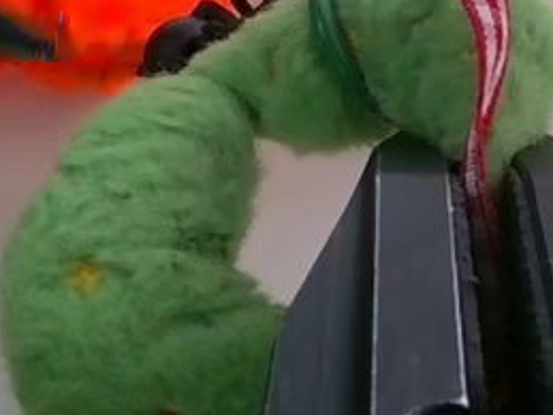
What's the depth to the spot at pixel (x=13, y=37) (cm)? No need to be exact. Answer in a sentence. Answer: The range from the camera to the spot at pixel (x=13, y=37) is 14 cm.
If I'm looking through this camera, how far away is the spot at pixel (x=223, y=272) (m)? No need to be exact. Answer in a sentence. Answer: The estimated depth of the spot at pixel (x=223, y=272) from the camera is 0.09 m.
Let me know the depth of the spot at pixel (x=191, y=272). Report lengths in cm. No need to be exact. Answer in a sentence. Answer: From where the picture was taken, the spot at pixel (x=191, y=272) is about 9 cm away.
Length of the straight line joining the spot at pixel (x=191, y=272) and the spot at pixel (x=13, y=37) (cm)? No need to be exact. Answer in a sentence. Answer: The actual distance between the spot at pixel (x=191, y=272) and the spot at pixel (x=13, y=37) is close to 7 cm.
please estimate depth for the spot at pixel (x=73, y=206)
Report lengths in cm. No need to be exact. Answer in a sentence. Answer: The estimated depth of the spot at pixel (x=73, y=206) from the camera is 9 cm.
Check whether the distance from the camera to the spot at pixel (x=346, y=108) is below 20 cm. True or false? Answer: True.
